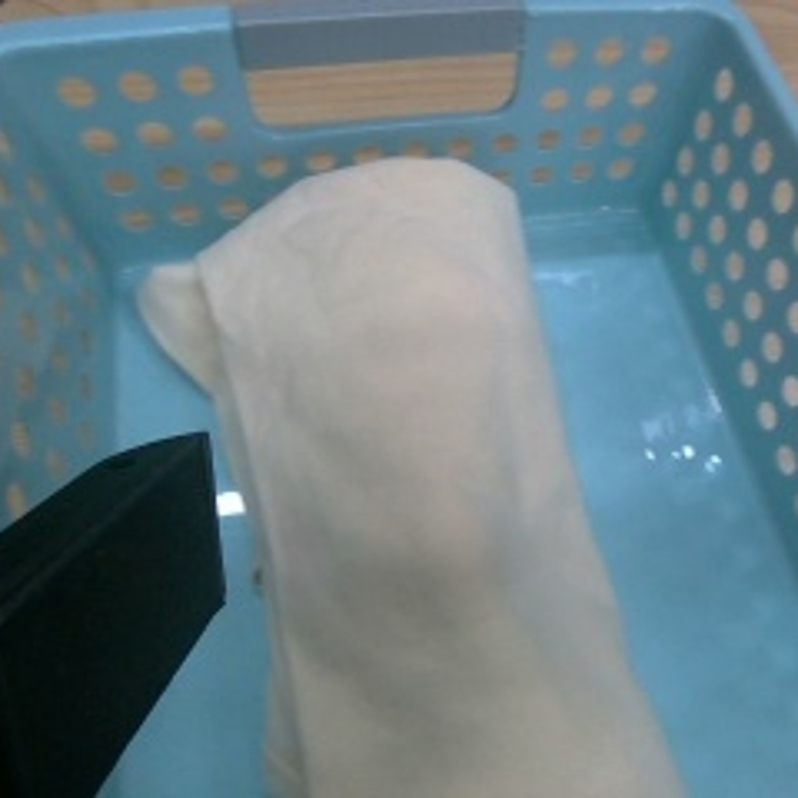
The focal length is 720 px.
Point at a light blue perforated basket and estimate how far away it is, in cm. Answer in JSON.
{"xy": [766, 407], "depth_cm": 22.1}
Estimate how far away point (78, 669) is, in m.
0.06
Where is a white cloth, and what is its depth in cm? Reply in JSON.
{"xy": [350, 317], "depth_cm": 19.5}
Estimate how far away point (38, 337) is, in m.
0.18
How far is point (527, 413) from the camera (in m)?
0.20
